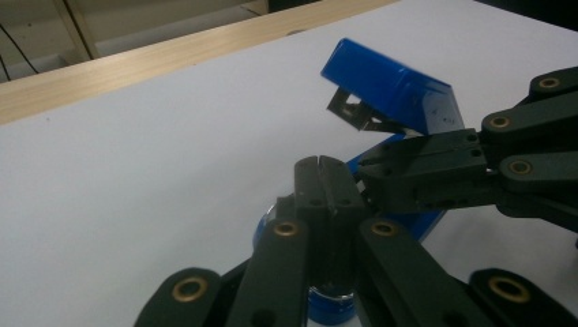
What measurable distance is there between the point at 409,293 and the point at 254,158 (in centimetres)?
14.7

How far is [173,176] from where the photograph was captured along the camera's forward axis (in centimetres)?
16.7

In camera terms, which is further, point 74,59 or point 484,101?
point 74,59

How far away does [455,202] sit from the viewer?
96 mm

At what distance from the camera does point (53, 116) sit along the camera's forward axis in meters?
0.20

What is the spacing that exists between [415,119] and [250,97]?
0.15m

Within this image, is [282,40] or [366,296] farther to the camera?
[282,40]

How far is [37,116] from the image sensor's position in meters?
0.19

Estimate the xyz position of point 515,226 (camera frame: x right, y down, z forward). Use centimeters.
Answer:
(12.3, 3.4, 15.9)

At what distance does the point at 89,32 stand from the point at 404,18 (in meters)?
1.20

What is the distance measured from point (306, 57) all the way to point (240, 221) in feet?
0.59

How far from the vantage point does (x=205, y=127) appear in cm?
19.8

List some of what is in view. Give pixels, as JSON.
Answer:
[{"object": "metal staple carrier", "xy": [357, 113]}]

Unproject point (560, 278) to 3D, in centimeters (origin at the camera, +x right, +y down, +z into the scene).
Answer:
(13.0, 5.5, 14.0)

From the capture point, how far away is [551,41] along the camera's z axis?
334mm

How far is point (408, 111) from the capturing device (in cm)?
9.7

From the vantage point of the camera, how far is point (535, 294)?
40 mm

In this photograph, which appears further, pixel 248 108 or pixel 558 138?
pixel 248 108
